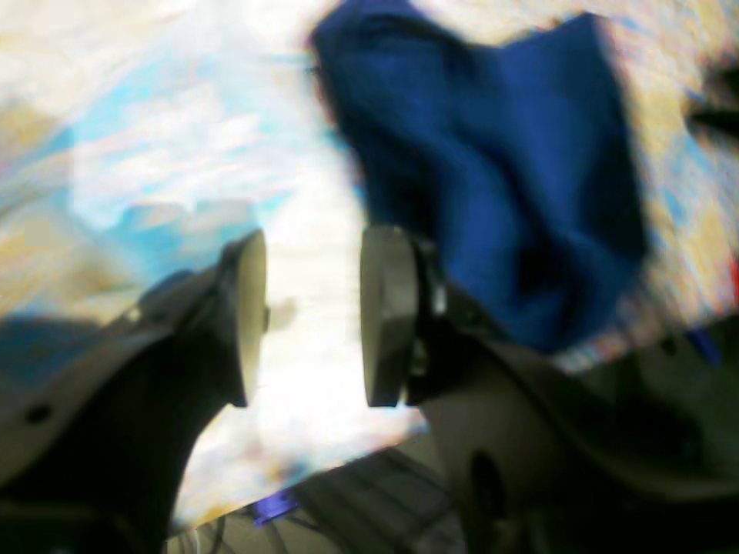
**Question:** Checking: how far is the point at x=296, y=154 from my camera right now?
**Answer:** That's 205 mm.

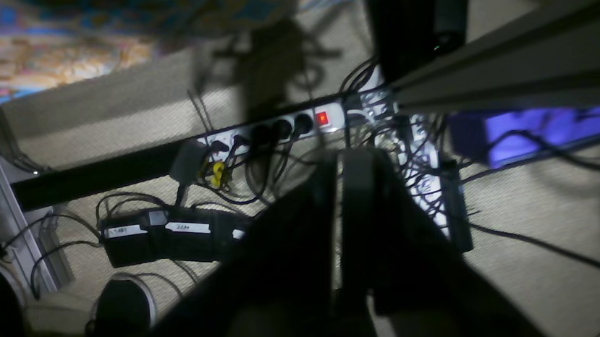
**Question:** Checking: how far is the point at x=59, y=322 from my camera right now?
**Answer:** That's 951 mm.

